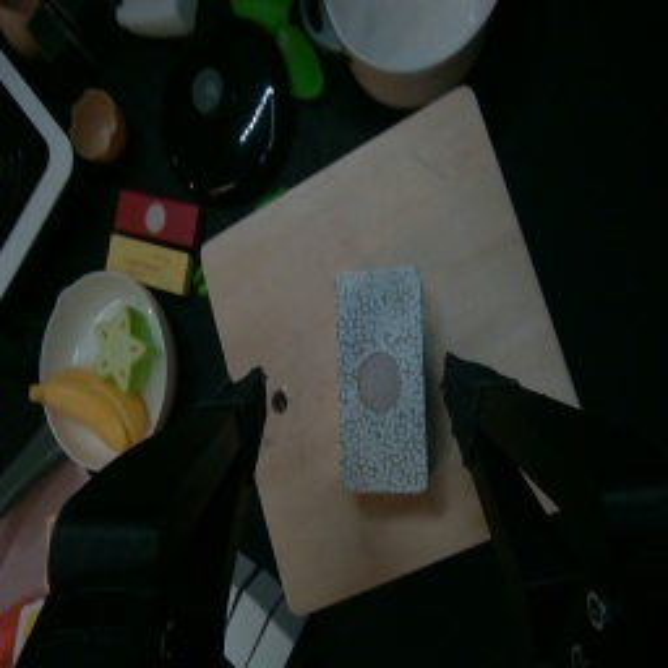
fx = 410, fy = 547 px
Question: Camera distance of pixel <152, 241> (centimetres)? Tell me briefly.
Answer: Pixel <152, 241> sits 32.5cm from the camera.

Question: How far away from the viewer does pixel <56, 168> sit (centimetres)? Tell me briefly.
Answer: The z-distance from the camera to pixel <56, 168> is 32.2cm.

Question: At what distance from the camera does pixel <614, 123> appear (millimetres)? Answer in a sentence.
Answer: Relative to the camera, pixel <614, 123> sits at a depth of 266mm.

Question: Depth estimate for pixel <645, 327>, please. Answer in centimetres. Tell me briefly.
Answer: The estimated depth of pixel <645, 327> from the camera is 25.4cm.

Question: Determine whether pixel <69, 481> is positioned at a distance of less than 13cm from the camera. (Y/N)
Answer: N

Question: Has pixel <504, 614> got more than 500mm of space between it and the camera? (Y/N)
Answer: N

